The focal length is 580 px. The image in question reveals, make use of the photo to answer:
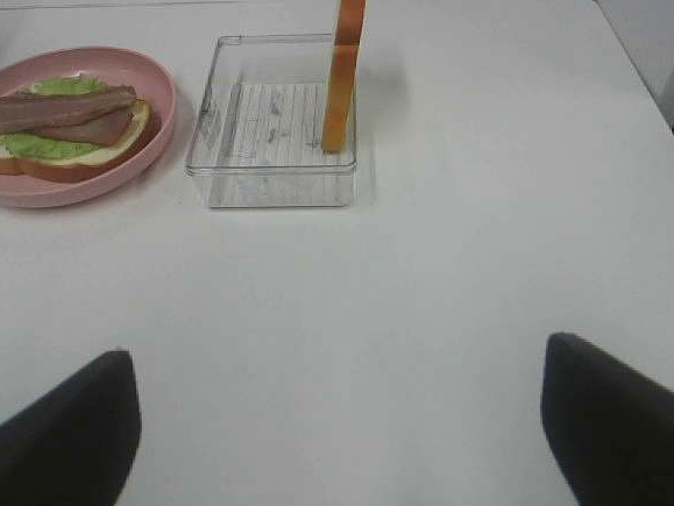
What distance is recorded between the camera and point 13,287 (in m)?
0.434

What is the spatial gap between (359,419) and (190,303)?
14.8 centimetres

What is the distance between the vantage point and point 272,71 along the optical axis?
0.577 metres

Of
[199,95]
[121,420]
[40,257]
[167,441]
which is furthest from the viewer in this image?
[199,95]

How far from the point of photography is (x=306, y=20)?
654 millimetres

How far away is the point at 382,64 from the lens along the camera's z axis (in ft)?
1.956

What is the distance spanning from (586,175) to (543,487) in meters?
0.266

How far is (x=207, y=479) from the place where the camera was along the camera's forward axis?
0.344 meters

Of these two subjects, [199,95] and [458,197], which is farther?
[199,95]

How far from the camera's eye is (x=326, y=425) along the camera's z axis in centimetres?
36.1

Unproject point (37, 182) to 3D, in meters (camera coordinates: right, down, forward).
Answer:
(-0.255, -0.061, 0.496)

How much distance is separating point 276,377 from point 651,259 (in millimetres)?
285

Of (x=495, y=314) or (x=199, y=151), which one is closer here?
(x=495, y=314)

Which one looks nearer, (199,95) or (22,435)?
(22,435)

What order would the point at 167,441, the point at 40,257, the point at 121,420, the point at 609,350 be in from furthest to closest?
1. the point at 40,257
2. the point at 609,350
3. the point at 167,441
4. the point at 121,420

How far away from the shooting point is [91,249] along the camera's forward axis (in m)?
0.455

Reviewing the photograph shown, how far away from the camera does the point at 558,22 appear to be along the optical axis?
63.4 centimetres

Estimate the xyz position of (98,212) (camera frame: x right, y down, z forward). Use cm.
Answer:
(-19.7, -3.4, 47.9)

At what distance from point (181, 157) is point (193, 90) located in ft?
0.326

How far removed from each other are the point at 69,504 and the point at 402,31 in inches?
24.41

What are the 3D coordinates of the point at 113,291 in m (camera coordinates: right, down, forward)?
(-0.164, 0.028, 0.429)

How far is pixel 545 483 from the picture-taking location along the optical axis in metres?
0.337

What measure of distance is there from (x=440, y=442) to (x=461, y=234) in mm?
165
